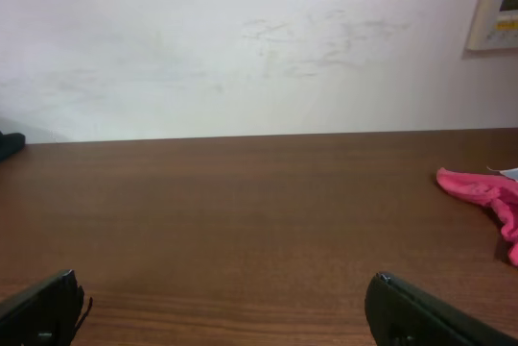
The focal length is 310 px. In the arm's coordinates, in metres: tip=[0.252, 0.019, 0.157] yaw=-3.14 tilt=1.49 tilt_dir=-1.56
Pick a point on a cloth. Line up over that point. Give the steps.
Cloth: at (492, 191)
Going straight down, the gripper lands: below the picture
Offset right in the picture ≈ 0.304 m
Offset up in the picture ≈ 0.243 m
Picture right, in the arm's axes = (cos(yaw), sin(yaw)) = (cos(-3.14), sin(-3.14)) = (-1.000, -0.002)
Picture up, in the arm's axes = (-sin(yaw), cos(yaw)) = (0.002, -1.000)
Move = offset right · picture right + offset up · picture up = 0.304 · (-1.000, -0.002) + 0.243 · (0.002, -1.000) = (-0.304, -0.244) m
Goal = tip + move = (0.252, 0.019) + (-0.304, -0.244) = (-0.052, -0.225) m
Length of the move = √((-0.304)² + (-0.244)²) = 0.390 m
Already lined up (within 0.02 m)? 0.390 ≥ 0.02, so no
